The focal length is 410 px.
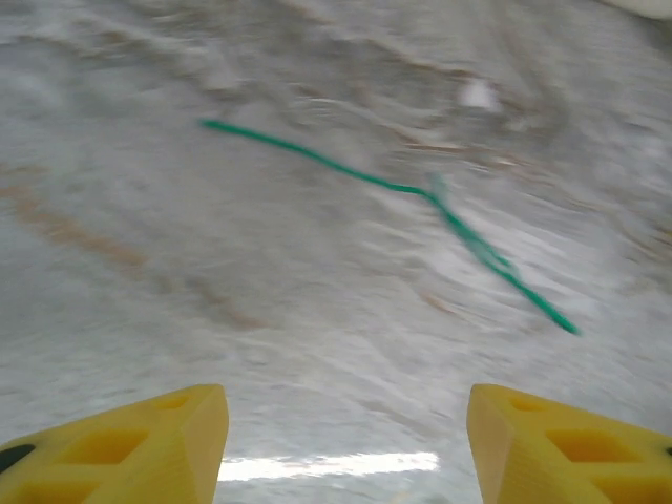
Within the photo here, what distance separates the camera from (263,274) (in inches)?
6.97

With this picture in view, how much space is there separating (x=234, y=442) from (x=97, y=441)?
0.109 meters

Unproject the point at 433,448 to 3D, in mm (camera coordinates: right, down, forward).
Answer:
(44, 94, 197)

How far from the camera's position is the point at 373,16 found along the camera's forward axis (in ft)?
0.662

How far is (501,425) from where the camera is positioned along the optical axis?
7.5cm

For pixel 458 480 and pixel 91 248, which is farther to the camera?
pixel 458 480

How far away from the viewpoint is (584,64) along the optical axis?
24.4 centimetres

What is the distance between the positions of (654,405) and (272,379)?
9.06 inches

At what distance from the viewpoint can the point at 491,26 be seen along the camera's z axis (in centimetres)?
22.4

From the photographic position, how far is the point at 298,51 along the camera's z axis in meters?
0.189

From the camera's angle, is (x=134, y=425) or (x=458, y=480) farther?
(x=458, y=480)

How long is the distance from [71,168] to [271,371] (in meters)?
0.113

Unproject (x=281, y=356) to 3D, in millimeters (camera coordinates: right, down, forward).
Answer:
(-25, 45, 177)

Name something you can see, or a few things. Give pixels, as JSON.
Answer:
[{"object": "green strand", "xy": [345, 170]}]

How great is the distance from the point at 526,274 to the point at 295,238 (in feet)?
0.416

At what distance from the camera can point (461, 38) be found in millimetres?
217

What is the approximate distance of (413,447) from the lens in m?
0.193
